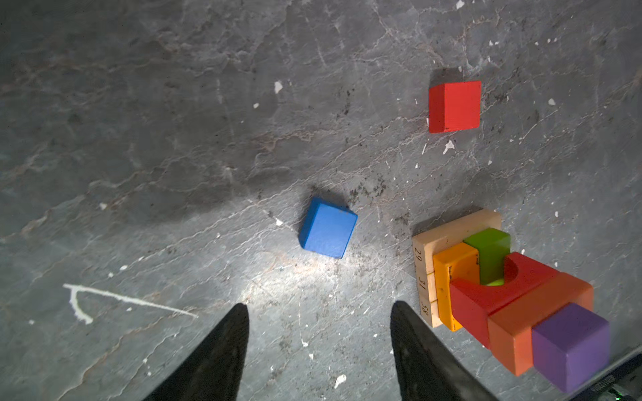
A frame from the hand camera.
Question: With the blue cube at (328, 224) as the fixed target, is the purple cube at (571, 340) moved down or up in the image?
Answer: up

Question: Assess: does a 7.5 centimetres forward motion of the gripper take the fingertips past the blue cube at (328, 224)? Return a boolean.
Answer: true

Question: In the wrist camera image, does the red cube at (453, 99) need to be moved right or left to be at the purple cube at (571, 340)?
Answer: right

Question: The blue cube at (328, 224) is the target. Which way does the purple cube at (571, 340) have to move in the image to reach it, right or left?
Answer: left

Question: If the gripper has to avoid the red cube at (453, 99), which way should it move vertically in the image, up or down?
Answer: down

